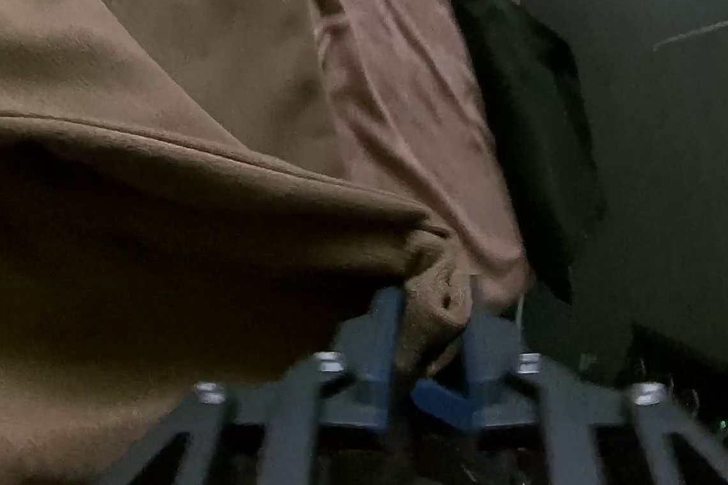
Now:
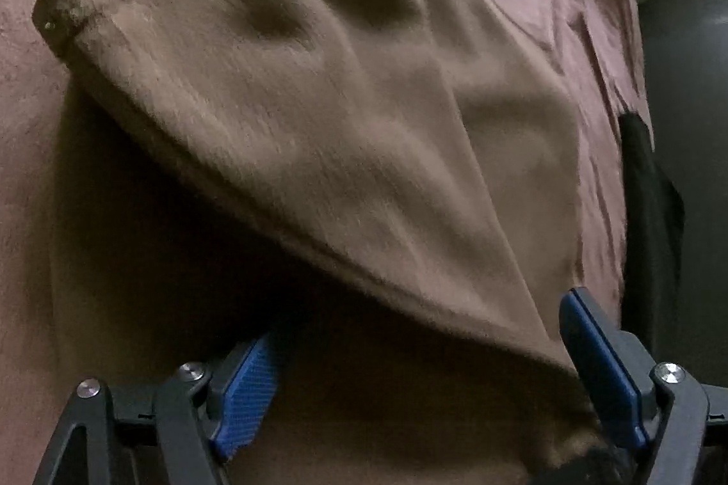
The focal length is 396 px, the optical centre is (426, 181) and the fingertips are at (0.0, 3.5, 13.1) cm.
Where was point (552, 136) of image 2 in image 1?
out of view
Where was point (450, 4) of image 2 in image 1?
out of view
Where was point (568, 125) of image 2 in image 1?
out of view
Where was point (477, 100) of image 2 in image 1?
out of view
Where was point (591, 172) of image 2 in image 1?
[379, 4]
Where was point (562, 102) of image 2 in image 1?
out of view
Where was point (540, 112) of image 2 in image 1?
out of view
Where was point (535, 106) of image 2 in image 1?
out of view
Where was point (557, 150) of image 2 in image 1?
out of view
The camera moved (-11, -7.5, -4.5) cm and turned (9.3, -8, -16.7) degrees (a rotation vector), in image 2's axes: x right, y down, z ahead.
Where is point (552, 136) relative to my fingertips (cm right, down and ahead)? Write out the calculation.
In image 1: out of view, so can't triangulate
Depth by eye ≈ 23.7 cm
Right of the camera ≈ 7.8 cm
Down from the camera ≈ -2.8 cm
Offset = (right, down, depth) - fingertips = (7.8, -2.8, 23.7) - (0.0, 3.5, 13.1) = (7.8, -6.3, 10.6) cm
Between the fingers? no
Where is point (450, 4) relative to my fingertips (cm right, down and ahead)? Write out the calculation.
In image 1: out of view, so can't triangulate
Depth by eye ≈ 18.5 cm
Right of the camera ≈ 1.2 cm
Down from the camera ≈ -9.0 cm
Offset = (right, down, depth) - fingertips = (1.2, -9.0, 18.5) - (0.0, 3.5, 13.1) = (1.2, -12.5, 5.4) cm
Between the fingers? no
